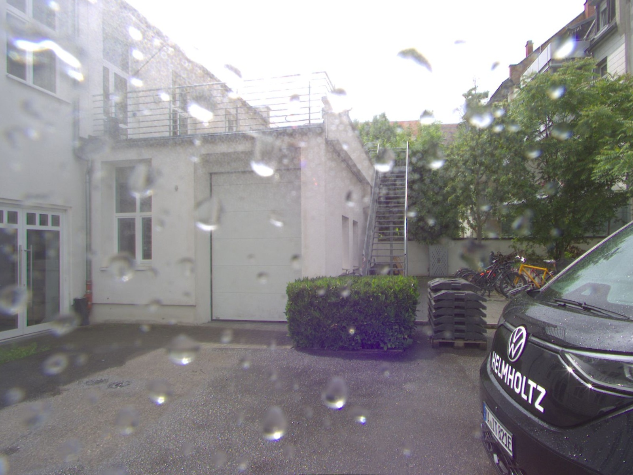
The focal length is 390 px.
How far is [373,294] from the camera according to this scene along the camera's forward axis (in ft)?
18.6

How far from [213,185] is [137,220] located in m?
1.99

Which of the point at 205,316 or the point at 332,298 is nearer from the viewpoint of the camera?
the point at 332,298

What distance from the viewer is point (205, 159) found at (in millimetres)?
9197

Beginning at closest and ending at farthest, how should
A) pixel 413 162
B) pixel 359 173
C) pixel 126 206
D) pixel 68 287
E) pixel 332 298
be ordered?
pixel 332 298 < pixel 68 287 < pixel 126 206 < pixel 359 173 < pixel 413 162

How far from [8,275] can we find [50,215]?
2.75m

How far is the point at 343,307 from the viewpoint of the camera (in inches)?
229

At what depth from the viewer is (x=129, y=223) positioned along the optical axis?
10179 mm

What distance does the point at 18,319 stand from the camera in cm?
914

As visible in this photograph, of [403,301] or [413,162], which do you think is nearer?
[403,301]

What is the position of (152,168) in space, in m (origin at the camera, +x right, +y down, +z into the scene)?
(-3.99, -1.61, 9.74)

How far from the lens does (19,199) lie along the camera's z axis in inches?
312

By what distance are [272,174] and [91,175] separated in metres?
4.21

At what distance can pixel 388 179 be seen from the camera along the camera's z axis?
18423 millimetres

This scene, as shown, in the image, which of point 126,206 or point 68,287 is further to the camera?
point 126,206

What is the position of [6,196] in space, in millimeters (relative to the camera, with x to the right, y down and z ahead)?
(-5852, -736, 7695)

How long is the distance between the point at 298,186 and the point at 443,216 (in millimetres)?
10994

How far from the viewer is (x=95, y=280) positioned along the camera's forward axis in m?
9.29

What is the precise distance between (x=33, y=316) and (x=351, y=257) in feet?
25.7

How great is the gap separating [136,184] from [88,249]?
2.32 metres

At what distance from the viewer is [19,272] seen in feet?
31.1

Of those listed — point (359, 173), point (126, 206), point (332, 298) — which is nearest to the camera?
point (332, 298)

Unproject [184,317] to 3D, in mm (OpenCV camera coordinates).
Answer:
(-2919, 1714, 8752)
